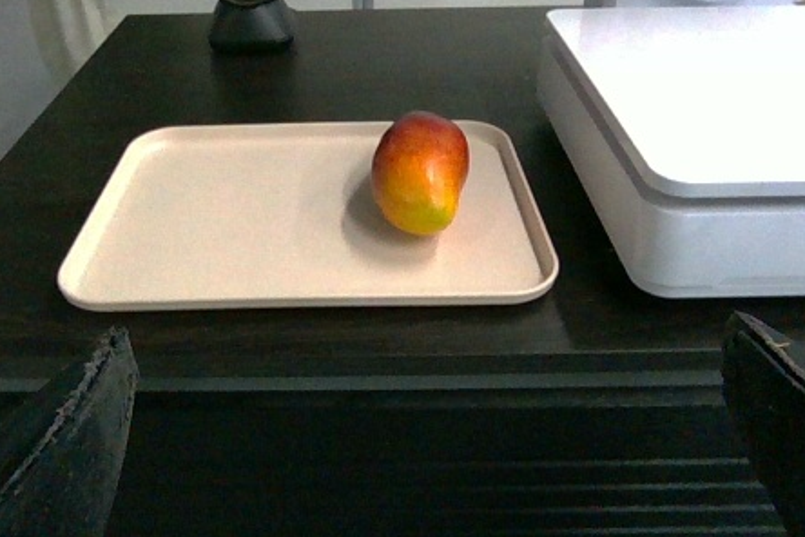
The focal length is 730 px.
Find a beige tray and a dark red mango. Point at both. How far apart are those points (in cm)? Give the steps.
Beige tray: pixel (218, 251), depth ≈ 47.3 cm
Dark red mango: pixel (419, 173), depth ≈ 45.4 cm
Gap across the image ≈ 13.8 cm
Depth gap = 47.3 - 45.4 = 1.9 cm
Straight-line distance = √(gap across the image² + depth gap²) = √(13.8² + 1.9²) = 13.9 cm
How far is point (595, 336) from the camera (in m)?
0.396
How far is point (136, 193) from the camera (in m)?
0.537
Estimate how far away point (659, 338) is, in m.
0.393
